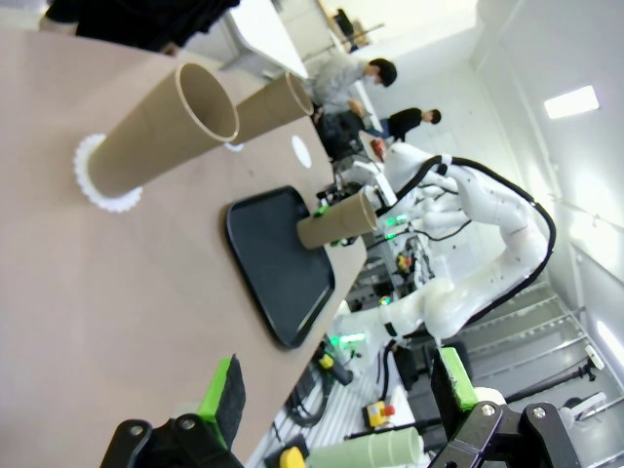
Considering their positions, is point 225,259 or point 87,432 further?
point 225,259

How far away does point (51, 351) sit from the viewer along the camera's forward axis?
0.23 m

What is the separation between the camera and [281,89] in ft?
1.81

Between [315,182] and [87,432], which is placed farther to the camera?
[315,182]

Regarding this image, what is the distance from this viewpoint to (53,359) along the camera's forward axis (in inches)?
9.16

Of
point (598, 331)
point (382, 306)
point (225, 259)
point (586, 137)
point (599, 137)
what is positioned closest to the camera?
point (225, 259)

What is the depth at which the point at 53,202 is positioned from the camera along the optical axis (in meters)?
0.28

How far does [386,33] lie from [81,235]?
14.788 feet

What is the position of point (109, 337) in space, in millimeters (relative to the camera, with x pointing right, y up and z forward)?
(-195, -94, 296)

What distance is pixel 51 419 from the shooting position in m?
0.21

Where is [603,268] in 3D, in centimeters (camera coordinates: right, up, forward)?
(287.3, -28.3, 265.2)

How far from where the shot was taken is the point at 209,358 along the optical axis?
0.41m

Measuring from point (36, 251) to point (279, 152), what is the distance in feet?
2.11

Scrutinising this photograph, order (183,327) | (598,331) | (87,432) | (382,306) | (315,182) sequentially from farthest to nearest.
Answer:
(598,331), (382,306), (315,182), (183,327), (87,432)

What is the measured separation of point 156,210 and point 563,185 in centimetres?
411.5

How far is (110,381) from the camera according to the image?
0.28 meters

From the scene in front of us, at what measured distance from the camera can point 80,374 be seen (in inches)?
9.92

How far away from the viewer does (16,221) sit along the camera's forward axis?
236 millimetres

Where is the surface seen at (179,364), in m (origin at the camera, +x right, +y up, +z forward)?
(-0.148, -0.139, 0.364)

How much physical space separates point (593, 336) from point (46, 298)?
15.034ft

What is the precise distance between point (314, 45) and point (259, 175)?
3667 mm

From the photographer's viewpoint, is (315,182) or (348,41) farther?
(348,41)

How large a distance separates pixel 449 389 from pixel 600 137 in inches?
129.46
